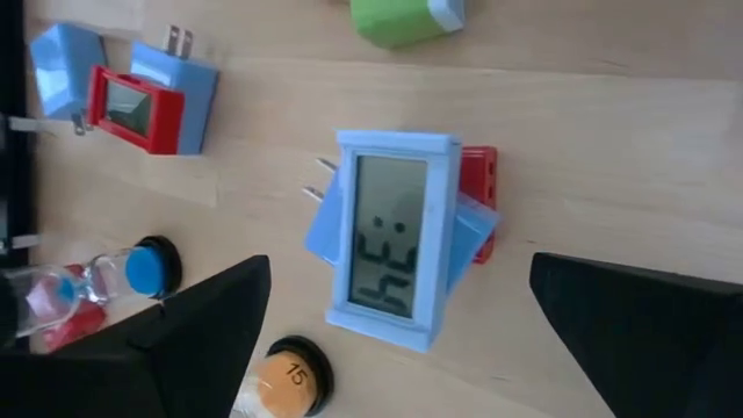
In the camera image, with column numbers increasing rightward, does the orange sand timer have a smaller or larger column number than the gripper?
A: larger
B: smaller
Answer: B
Suppose someone stood far beyond both objects, looking straight back toward the camera. Which would be farther from them, the orange sand timer or the display?
A: the orange sand timer
B: the display
Answer: B
